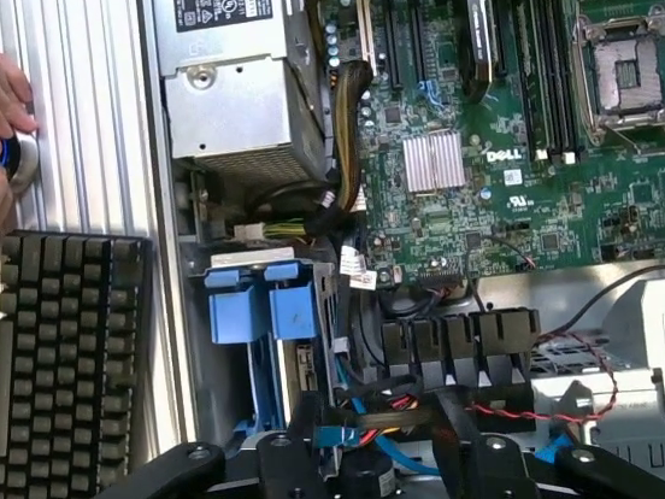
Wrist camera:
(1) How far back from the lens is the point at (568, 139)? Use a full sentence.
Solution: The range from the camera to the point at (568, 139) is 0.359 metres.
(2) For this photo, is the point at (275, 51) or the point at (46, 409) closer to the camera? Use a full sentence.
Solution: Of the point at (275, 51) and the point at (46, 409), nearest the camera position is the point at (275, 51).
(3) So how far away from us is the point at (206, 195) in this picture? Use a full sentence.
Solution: Measured from the camera, the point at (206, 195) is 0.276 metres away.
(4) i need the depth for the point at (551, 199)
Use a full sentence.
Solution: The camera sees the point at (551, 199) at a depth of 0.368 metres.
